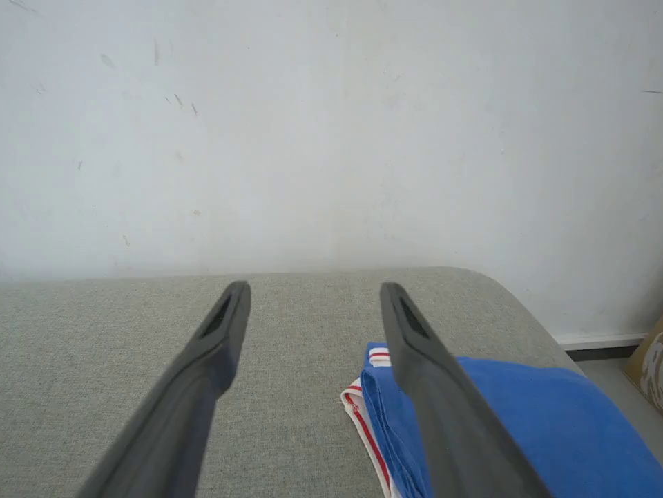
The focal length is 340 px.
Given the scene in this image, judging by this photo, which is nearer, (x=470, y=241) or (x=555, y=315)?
(x=470, y=241)

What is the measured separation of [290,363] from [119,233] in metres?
0.39

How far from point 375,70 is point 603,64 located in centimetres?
30.4

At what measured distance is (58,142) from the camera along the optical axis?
0.45m

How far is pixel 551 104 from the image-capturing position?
0.47 meters

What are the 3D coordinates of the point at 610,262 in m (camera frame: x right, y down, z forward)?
(0.519, 0.025, 0.643)

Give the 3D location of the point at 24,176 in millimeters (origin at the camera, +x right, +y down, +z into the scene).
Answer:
(-451, -106, 467)

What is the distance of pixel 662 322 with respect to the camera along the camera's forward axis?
2.175 feet

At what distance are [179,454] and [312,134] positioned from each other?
1.512 ft

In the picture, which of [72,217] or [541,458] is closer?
[541,458]

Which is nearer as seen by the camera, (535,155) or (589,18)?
(589,18)

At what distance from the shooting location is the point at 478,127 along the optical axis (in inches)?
19.21

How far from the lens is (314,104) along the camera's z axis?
454 millimetres

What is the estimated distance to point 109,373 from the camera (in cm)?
29.9

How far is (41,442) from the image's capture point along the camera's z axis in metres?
0.24

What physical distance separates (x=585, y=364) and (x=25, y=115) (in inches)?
43.46

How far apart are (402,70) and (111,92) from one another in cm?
37.7

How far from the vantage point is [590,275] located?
25.80 inches

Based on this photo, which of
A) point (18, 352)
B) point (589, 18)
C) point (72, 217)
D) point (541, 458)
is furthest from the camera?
point (72, 217)

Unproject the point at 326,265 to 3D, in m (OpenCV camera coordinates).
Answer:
(-0.010, 0.029, 0.603)

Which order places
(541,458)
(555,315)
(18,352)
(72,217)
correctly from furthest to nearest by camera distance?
(555,315) → (72,217) → (18,352) → (541,458)

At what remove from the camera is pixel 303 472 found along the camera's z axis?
0.24 metres

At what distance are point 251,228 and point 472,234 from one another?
37.2cm
